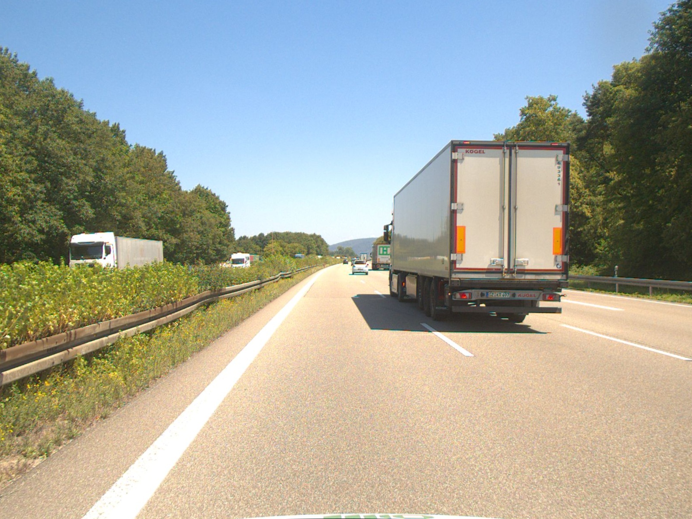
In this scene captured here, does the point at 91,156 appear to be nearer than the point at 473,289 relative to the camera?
No

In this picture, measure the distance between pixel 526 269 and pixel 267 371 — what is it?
675 cm

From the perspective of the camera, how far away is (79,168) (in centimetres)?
7287

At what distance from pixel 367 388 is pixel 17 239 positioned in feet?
190

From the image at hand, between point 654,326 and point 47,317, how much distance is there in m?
14.6

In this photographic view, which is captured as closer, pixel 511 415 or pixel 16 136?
pixel 511 415

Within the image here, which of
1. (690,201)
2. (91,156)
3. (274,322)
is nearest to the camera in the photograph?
(274,322)

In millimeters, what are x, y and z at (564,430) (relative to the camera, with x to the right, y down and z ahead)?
(1997, 1493, 6397)

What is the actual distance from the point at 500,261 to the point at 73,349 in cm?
900

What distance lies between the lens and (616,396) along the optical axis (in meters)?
8.05

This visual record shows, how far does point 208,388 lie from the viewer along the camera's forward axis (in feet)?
27.1

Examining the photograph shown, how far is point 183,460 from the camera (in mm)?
5388

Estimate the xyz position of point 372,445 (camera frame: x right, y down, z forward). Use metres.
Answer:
(0.22, 1.46, 5.77)

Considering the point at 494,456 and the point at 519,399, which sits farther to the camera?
the point at 519,399

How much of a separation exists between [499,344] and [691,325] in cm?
712

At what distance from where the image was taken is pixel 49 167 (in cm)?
6740

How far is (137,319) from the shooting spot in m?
9.85

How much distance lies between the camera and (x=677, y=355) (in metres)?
11.7

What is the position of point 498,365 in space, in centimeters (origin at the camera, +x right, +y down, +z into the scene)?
(227, 151, 1043)

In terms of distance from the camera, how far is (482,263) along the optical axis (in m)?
14.1

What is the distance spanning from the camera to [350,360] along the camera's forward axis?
1067 cm

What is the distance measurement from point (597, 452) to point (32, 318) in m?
4.97

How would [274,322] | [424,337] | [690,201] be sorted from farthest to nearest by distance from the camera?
[690,201], [274,322], [424,337]
